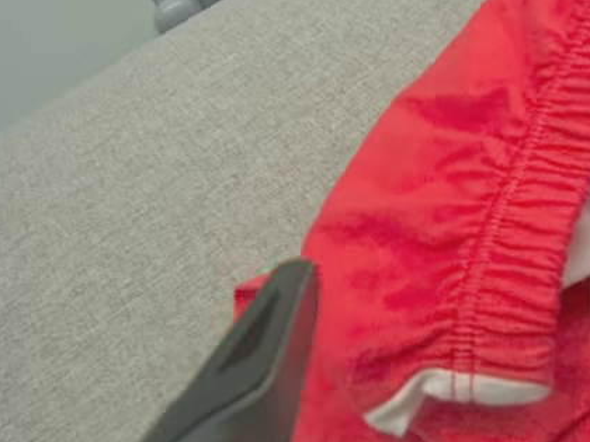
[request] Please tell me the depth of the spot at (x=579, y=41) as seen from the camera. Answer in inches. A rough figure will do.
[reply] 5 inches.
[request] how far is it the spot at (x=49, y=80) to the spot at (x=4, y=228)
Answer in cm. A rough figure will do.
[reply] 40 centimeters.
